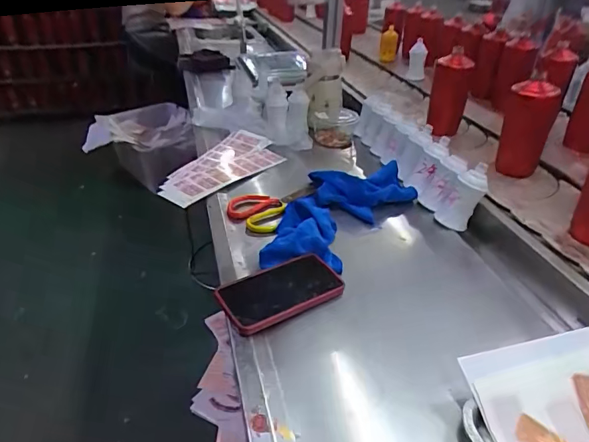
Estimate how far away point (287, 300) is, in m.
0.569
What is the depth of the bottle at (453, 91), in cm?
107.0
